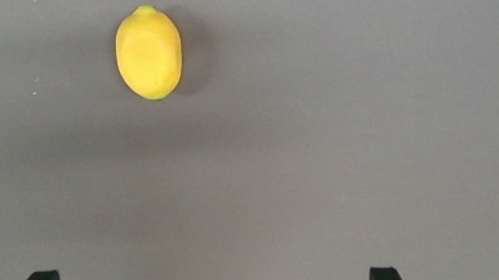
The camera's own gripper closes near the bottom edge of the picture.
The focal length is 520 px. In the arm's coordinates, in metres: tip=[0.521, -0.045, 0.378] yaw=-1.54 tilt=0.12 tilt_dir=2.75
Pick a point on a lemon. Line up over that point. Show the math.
Lemon: pixel (149, 51)
Spot straight below the gripper: (253, 63)
Offset right in the image ≈ -0.094 m
Offset up in the image ≈ 0.021 m
Image right, in the arm's axes = (cos(yaw), sin(yaw)) = (cos(-1.54), sin(-1.54)) = (0.031, -1.000)
Image up, in the arm's axes = (-sin(yaw), cos(yaw)) = (1.000, 0.031)
Move = offset right * image right + offset up * image up = -0.094 * (0.031, -1.000) + 0.021 * (1.000, 0.031) = (0.018, 0.095) m
New position = tip + move = (0.521, -0.045) + (0.018, 0.095) = (0.539, 0.050) m
Length of the move = sqrt(0.018^2 + 0.095^2) = 0.097 m
Already lined up (within 0.02 m)? 0.097 >= 0.02, so no
